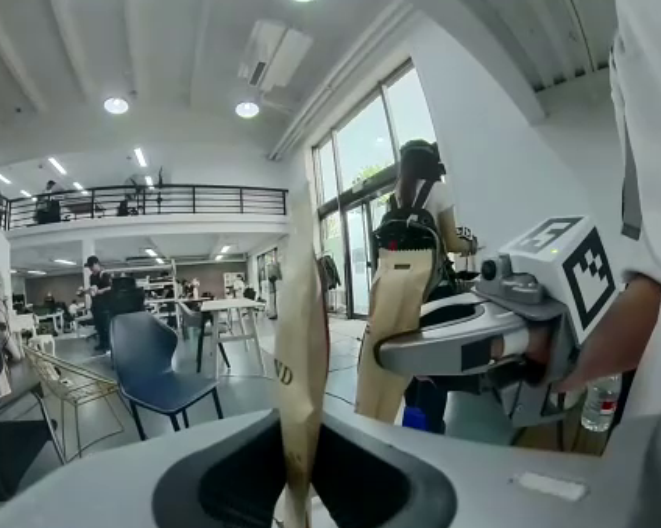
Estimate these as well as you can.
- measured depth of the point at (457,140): 105.3 inches
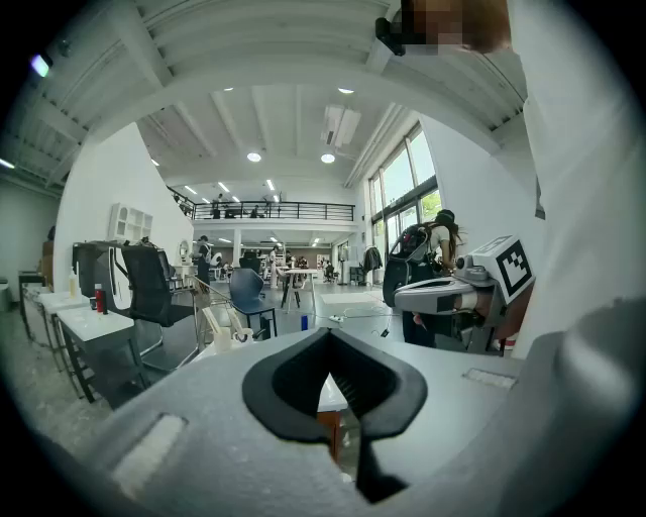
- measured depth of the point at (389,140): 144.4 inches
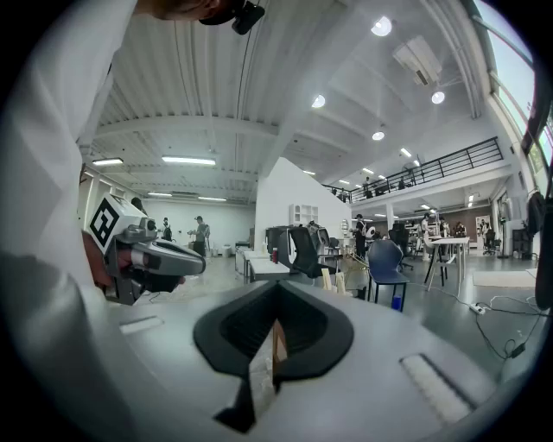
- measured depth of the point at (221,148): 94.9 inches
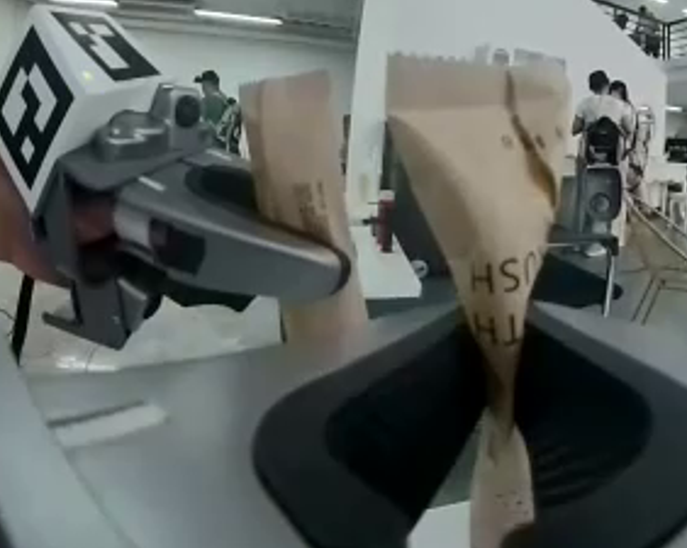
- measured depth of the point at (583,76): 116.6 inches
